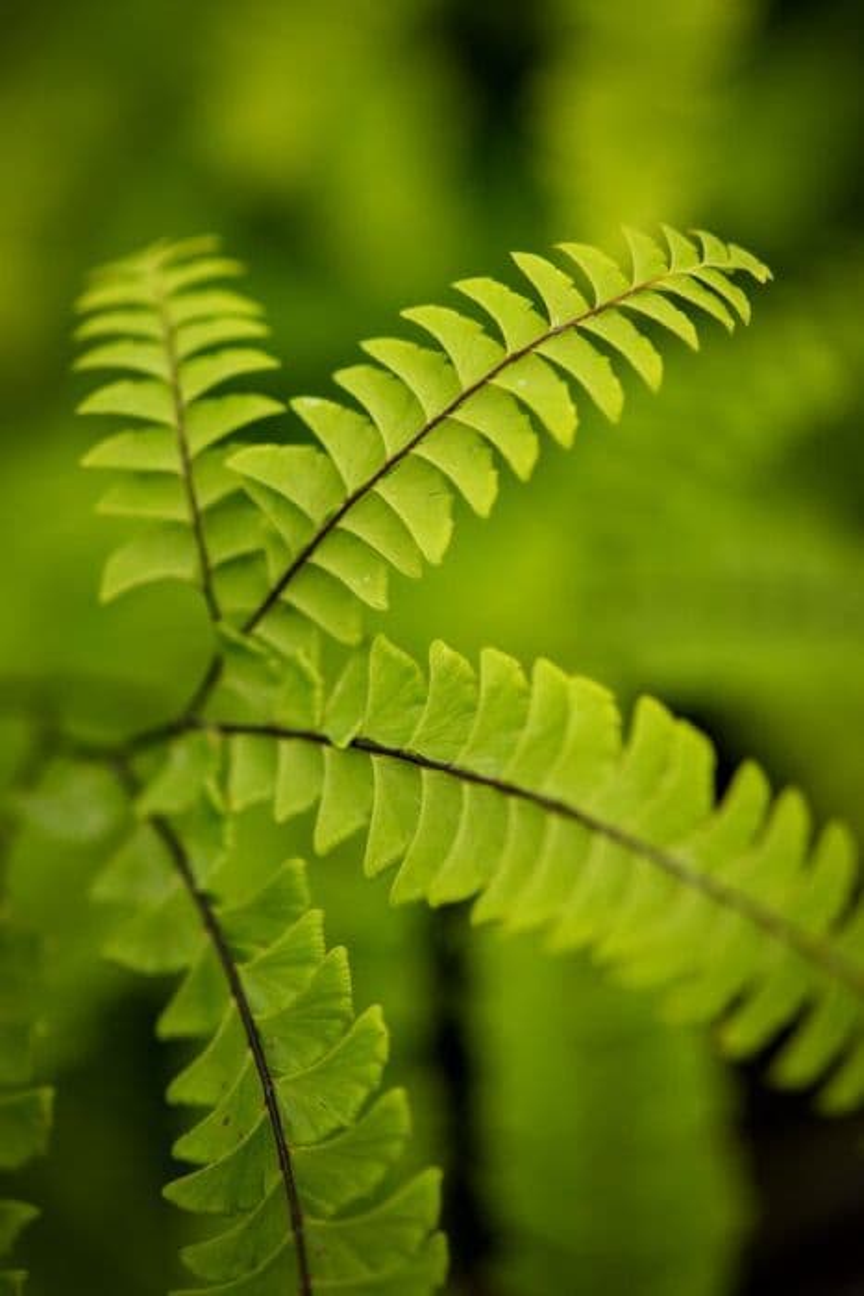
- the dark stem at <420, 436> ↔ the fern leaflet at <174, 413> distance: 3.8 cm
- the point at <807, 937> ↔ the point at <337, 1082> distance: 7.4 cm
- the point at <315, 515> ↔ the point at <572, 793> distance: 4.7 cm
- the fern leaflet at <174, 413> depth from viewpoint: 23.0 cm
